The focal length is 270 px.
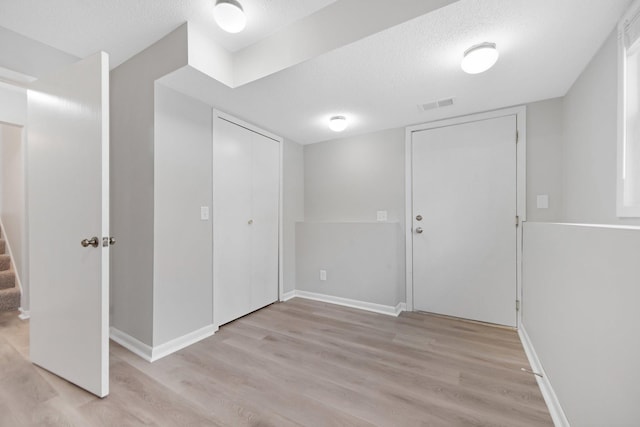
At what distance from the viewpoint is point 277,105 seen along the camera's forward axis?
8.20ft

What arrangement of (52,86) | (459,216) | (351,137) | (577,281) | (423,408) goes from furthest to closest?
(351,137) → (459,216) → (52,86) → (423,408) → (577,281)

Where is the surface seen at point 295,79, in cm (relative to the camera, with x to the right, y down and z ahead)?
(-19, -101, 203)

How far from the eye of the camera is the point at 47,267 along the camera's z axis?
182cm

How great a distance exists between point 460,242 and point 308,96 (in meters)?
2.07

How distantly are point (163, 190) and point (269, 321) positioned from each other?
1607mm

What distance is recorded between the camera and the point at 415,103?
2.47m

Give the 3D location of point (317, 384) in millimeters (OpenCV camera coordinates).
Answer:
(-16, 1091, 1712)

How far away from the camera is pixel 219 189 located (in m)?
2.55

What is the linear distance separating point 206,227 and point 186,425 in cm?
146

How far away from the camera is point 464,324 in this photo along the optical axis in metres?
2.66

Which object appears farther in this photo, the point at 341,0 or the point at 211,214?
the point at 211,214

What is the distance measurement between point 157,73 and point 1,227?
12.0ft

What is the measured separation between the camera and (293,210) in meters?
3.66

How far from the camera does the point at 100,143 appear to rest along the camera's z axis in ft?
5.01

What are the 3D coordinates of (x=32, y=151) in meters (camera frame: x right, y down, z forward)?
(-2.04, -0.44, 1.90)

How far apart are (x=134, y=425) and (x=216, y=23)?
2.35 m

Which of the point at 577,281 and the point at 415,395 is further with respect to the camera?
the point at 415,395

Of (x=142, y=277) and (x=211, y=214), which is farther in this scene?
(x=211, y=214)

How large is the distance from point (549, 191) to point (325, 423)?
2.60m

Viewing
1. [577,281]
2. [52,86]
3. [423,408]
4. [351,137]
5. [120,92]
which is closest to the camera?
[577,281]

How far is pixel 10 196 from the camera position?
10.8ft

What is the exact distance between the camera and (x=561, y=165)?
2363 millimetres
